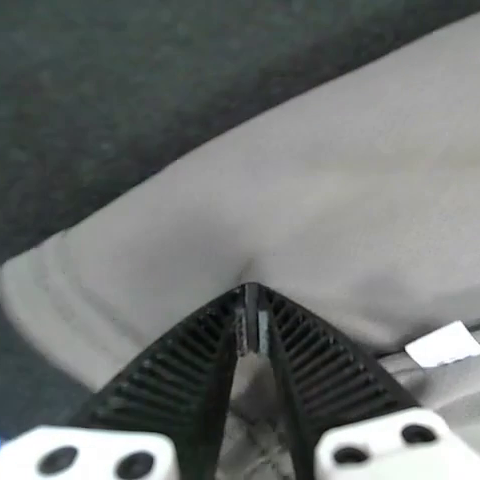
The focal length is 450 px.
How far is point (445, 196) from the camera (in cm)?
14.1
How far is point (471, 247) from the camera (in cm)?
14.5
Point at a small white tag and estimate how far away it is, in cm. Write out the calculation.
Pixel: (450, 344)
Opposite edges: (411, 357), (472, 336)
Size in pixels = √((472 - 411)² + (357 - 336)²) = 65 px
Physical size ≈ 2.2 cm
Depth = focal length × physical size / size in pixels = 450 × 2.2 / 65 = 15.2 cm
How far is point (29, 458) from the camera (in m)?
0.077
